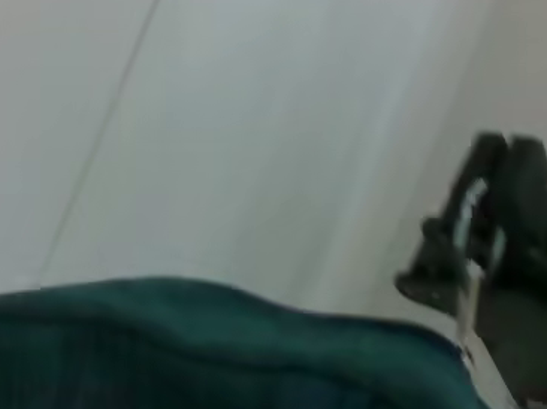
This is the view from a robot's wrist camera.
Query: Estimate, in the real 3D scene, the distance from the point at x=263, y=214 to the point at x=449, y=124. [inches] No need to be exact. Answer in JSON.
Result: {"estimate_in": 29}
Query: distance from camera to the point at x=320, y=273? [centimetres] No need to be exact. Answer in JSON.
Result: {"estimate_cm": 131}
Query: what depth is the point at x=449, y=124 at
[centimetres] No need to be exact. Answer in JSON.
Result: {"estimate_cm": 166}
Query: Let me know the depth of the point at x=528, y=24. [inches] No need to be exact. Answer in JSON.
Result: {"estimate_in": 66}
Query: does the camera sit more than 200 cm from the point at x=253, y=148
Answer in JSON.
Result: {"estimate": false}
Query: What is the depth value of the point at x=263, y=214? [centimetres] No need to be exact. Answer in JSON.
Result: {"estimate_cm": 103}
